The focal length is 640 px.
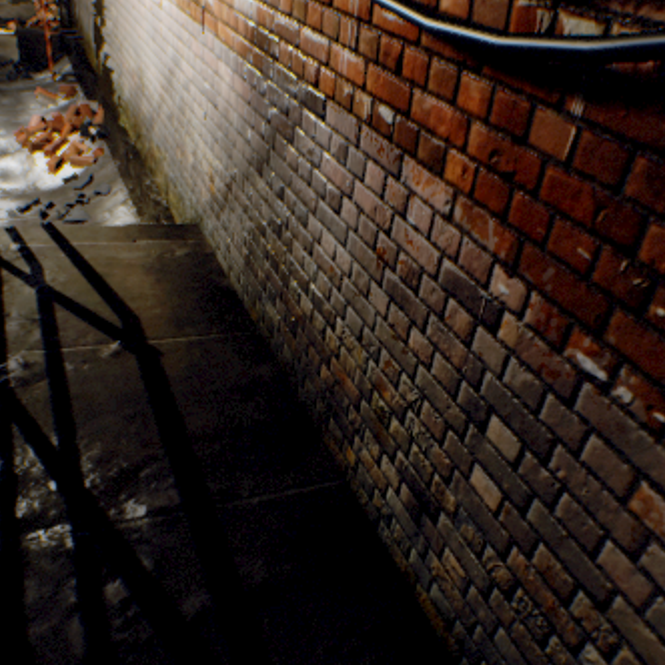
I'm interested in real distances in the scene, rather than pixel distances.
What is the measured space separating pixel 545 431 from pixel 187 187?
403 centimetres

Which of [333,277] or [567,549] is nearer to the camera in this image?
[567,549]

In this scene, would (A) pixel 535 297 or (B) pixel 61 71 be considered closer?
(A) pixel 535 297

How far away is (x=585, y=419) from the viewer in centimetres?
141

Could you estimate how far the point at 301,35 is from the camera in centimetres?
267

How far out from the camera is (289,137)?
2.94 m

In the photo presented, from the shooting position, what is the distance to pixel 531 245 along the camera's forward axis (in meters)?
1.53

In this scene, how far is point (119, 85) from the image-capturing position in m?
7.62

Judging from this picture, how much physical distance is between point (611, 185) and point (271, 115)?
83.4 inches

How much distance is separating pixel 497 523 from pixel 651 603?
524 mm

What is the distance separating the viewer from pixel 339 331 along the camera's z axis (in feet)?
8.70

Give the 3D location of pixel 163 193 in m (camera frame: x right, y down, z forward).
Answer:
(-1.49, -1.19, 5.96)

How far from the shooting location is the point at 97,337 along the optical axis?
343cm

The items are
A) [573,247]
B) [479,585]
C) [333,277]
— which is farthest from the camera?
[333,277]

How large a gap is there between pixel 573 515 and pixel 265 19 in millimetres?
2518

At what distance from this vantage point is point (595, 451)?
1388mm

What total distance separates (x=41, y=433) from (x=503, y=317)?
2057 mm

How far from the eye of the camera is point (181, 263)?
4298 mm

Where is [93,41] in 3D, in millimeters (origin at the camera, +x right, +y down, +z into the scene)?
(-3207, -3842, 9368)

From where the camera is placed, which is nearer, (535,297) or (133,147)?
(535,297)

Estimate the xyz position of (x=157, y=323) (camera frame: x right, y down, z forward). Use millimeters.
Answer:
(-967, -29, 3627)

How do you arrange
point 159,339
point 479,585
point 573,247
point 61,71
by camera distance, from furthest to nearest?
point 61,71 > point 159,339 > point 479,585 > point 573,247

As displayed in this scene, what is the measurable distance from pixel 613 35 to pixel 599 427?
76cm
